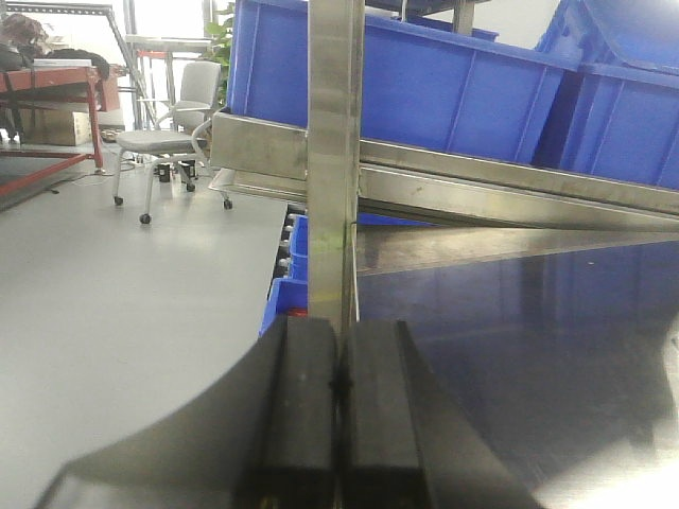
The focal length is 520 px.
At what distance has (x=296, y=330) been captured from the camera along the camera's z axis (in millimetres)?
108

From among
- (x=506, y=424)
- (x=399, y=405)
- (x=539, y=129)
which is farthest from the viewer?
(x=539, y=129)

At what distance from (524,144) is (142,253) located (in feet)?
6.86

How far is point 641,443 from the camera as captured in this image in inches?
11.72

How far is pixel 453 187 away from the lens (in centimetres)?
67.6

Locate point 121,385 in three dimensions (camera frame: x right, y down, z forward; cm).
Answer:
(-60.0, 45.0, 153.8)

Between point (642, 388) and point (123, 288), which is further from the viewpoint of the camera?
point (123, 288)

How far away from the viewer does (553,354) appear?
390 millimetres

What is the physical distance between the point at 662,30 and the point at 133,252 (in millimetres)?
2235

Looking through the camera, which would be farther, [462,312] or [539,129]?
[539,129]

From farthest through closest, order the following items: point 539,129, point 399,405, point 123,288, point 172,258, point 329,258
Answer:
point 172,258 → point 123,288 → point 539,129 → point 329,258 → point 399,405

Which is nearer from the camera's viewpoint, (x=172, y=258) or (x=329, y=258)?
(x=329, y=258)

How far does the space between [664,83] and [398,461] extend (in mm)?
799

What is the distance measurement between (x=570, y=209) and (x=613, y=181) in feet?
0.27

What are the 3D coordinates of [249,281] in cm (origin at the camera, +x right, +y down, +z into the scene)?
(-33.4, 21.7, 225.6)

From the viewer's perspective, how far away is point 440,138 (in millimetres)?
748

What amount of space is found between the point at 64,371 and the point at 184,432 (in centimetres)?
175.3

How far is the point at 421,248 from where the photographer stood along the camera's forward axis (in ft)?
1.98

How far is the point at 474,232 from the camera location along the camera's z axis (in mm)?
671

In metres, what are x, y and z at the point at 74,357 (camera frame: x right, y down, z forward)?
(-0.795, 0.400, 1.663)

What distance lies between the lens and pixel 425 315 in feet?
1.46

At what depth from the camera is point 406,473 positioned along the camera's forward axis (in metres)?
0.07

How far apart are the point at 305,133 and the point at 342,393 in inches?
23.92
